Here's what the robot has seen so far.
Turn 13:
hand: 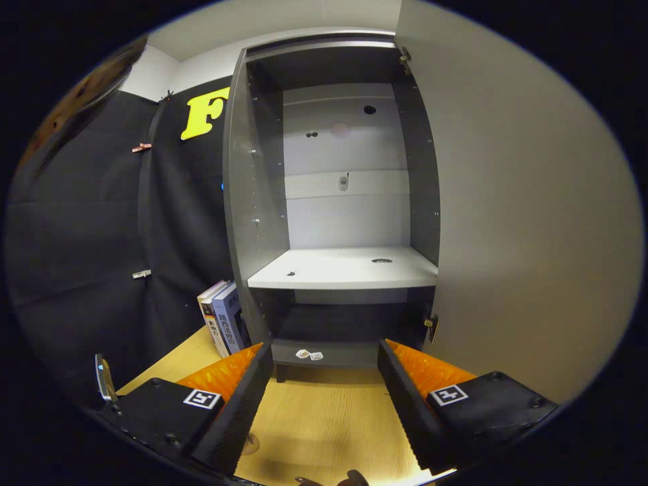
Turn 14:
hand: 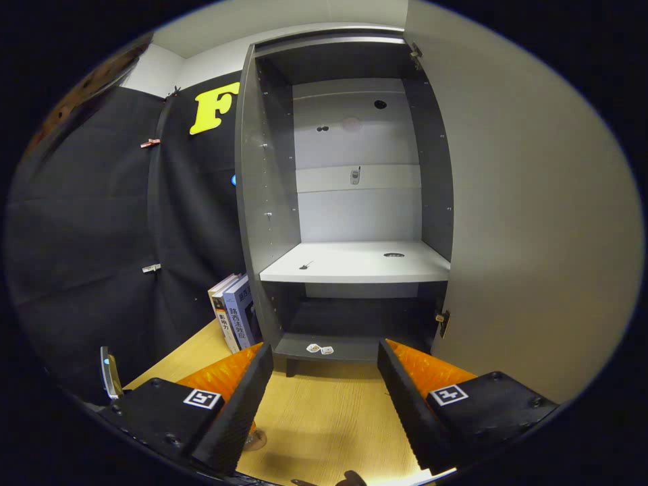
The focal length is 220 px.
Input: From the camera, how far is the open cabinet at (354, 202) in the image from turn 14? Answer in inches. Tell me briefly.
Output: 21.7 inches from the camera.
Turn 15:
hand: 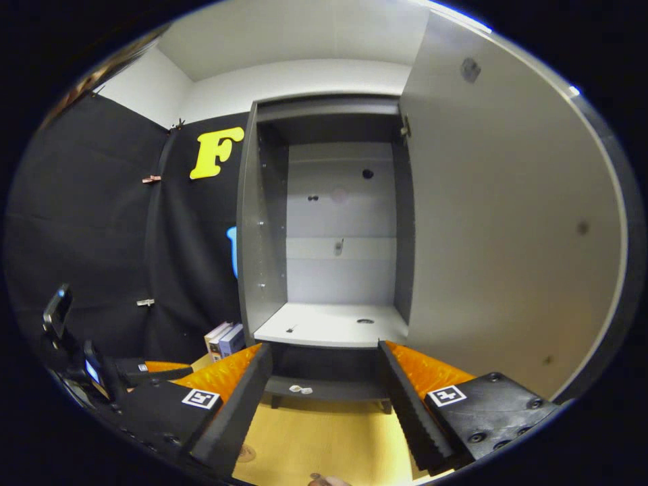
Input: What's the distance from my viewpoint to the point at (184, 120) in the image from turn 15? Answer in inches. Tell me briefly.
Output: About 35.8 inches.
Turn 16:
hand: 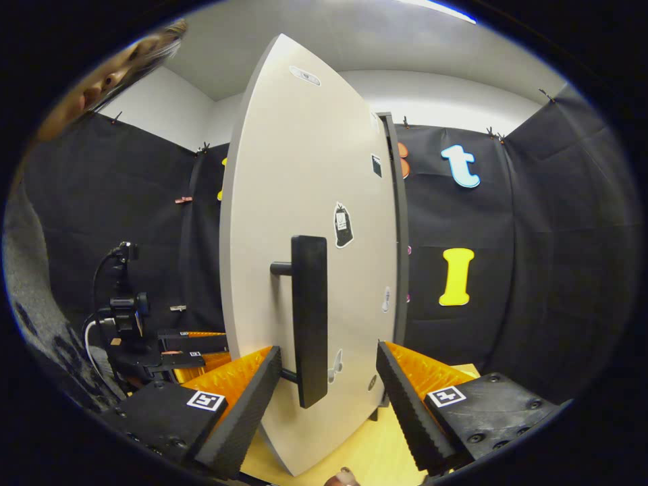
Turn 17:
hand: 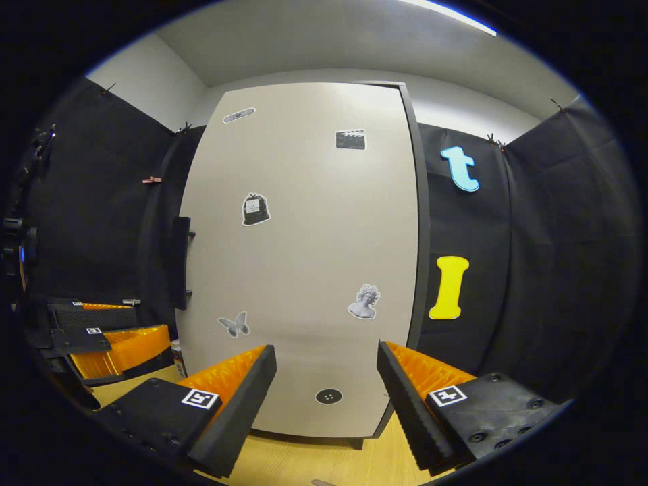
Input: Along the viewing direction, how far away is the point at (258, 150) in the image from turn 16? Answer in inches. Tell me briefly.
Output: The point at (258, 150) in the image from turn 16 sits about 5.2 inches away.
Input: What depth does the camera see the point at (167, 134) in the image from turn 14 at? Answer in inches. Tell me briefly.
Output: Roughly 28.1 inches from the viewpoint.
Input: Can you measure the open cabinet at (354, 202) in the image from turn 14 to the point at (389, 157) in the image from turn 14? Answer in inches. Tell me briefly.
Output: approx 6.8 inches
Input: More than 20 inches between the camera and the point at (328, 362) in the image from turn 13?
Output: No.
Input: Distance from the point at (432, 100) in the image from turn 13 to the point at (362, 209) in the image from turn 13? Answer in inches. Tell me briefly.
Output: It comes to 14.0 inches.
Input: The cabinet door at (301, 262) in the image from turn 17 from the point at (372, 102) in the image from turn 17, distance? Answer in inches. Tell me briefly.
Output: roughly 13.2 inches
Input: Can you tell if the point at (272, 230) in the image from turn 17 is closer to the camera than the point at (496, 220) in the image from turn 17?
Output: Yes.
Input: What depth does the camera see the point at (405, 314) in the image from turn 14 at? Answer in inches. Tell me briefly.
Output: 20.8 inches from the camera.
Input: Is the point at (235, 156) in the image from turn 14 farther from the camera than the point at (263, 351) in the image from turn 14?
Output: Yes.
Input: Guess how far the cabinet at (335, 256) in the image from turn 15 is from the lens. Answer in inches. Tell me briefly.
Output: Approximately 25.1 inches.
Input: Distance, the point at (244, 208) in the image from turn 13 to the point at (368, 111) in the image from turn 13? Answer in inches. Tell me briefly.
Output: Somewhere around 18.8 inches.
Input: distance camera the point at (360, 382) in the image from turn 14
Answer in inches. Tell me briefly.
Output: About 16.2 inches from the camera.
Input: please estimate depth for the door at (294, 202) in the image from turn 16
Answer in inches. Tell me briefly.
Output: Roughly 6.3 inches.
